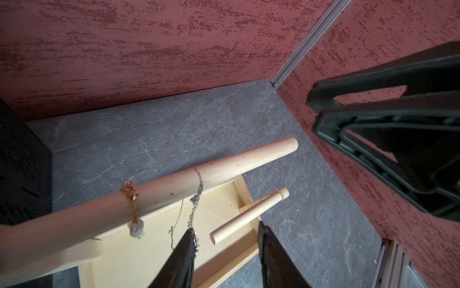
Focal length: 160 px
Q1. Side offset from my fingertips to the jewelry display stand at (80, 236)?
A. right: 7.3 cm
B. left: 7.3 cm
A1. B. left: 7.3 cm

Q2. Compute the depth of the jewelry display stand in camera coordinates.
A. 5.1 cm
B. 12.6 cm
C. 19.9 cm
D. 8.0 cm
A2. D. 8.0 cm

